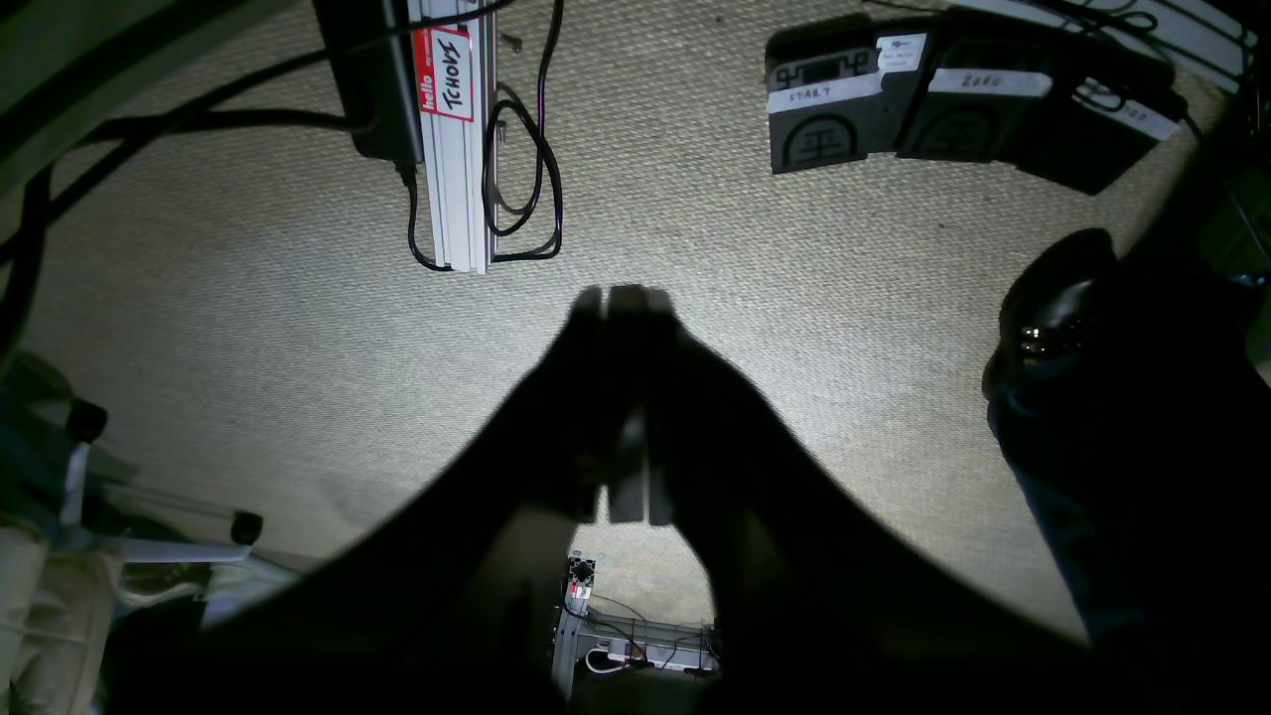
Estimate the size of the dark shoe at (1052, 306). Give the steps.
Real size ≈ 19.7 cm
Endpoints: (1008, 382), (1100, 228)
Size in the image = √((1100 - 1008)² + (382 - 228)²) = 179 px
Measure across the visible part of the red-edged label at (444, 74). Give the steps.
Real size ≈ 5.0 cm
Endpoints: (417, 76), (472, 73)
Size in the image = √((472 - 417)² + (76 - 73)²) = 55 px
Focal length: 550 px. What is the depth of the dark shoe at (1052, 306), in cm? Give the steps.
Distance from the camera = focal length · real size / size in the image = 550 · 19.7 / 179 = 60.5 cm
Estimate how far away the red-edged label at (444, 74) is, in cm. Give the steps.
Distance from the camera = focal length · real size / size in the image = 550 · 5.0 / 55 = 50.0 cm
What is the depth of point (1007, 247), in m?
0.623
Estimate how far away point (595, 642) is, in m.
1.508
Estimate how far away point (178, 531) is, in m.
1.410
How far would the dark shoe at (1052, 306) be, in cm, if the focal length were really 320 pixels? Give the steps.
Distance from the camera = focal length · real size / size in the image = 320 · 19.7 / 179 = 35.2 cm
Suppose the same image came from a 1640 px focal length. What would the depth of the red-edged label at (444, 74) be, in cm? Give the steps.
Distance from the camera = focal length · real size / size in the image = 1640 · 5.0 / 55 = 149.1 cm
